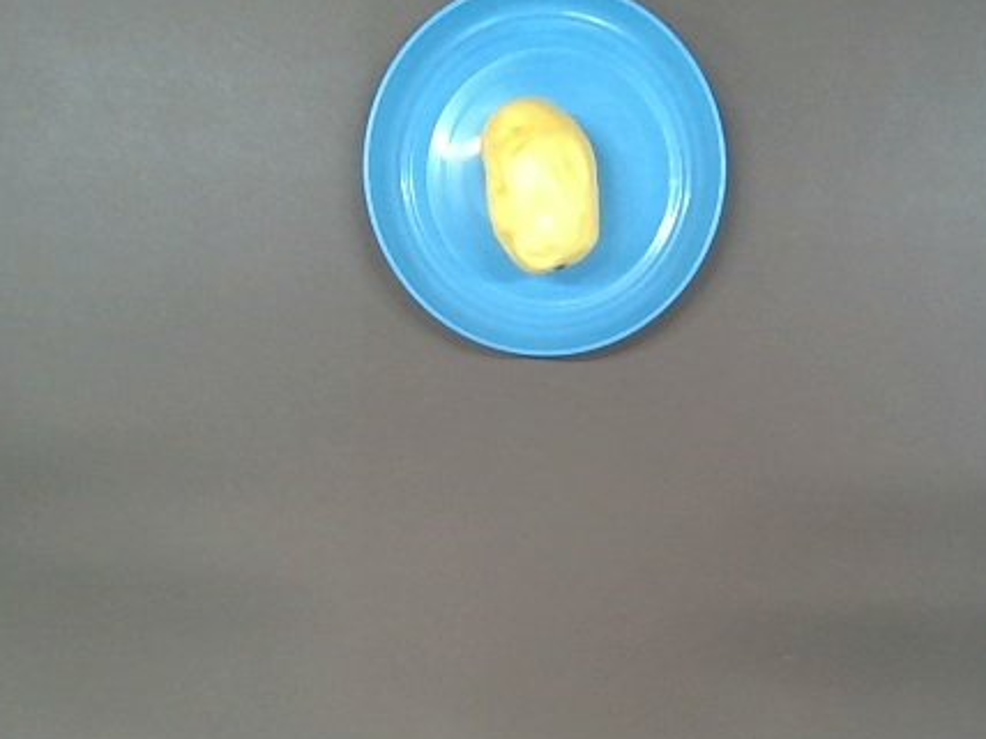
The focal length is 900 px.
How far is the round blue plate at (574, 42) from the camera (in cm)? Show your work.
Actual span ≈ 20.0 cm
Edges: (365, 166), (724, 166)
Span in pixels = 724 − 365 = 359 px
Depth = focal length × actual span ÷ span in pixels = 900 × 20.0 ÷ 359 = 50.1 cm
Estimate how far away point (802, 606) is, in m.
0.558
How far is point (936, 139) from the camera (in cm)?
50.2
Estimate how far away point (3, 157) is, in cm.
51.7
